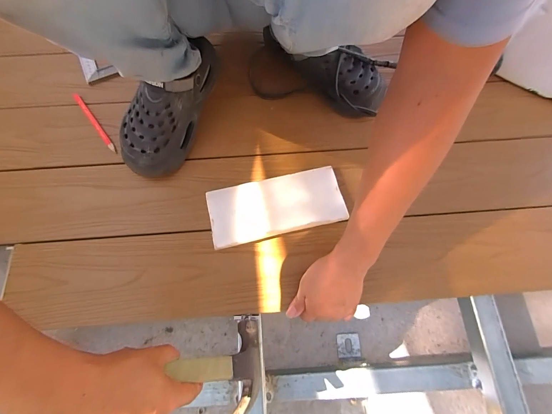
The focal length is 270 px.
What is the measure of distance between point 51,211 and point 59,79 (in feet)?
1.00

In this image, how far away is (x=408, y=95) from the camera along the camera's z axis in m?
0.27

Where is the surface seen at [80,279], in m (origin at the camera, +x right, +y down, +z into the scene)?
(-0.321, 0.119, 0.439)

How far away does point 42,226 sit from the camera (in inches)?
18.06

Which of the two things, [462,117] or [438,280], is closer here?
[462,117]

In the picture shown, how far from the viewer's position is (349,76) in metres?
0.50

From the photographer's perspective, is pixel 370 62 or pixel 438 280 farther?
pixel 370 62

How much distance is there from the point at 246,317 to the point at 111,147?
404mm

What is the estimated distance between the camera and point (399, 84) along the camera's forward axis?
28.3 cm

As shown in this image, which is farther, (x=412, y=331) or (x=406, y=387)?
(x=412, y=331)

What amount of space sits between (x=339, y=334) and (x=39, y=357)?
47.6 centimetres

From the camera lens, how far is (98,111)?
547 mm

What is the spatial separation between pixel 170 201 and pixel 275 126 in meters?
0.25

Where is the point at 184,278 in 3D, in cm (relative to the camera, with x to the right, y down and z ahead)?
(-14.8, 11.5, 43.2)

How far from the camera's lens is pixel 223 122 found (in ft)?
1.74

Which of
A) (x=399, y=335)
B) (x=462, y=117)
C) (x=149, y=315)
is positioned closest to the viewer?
(x=462, y=117)

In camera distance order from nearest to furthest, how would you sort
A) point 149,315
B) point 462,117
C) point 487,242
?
1. point 462,117
2. point 149,315
3. point 487,242

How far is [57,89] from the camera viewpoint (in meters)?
0.55

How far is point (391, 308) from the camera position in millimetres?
561

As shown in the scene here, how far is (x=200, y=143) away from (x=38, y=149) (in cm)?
32.0

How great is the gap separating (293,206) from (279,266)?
0.10m

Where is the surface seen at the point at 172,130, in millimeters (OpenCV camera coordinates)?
(-182, -134, 471)

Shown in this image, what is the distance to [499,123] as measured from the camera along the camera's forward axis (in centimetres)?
60.8
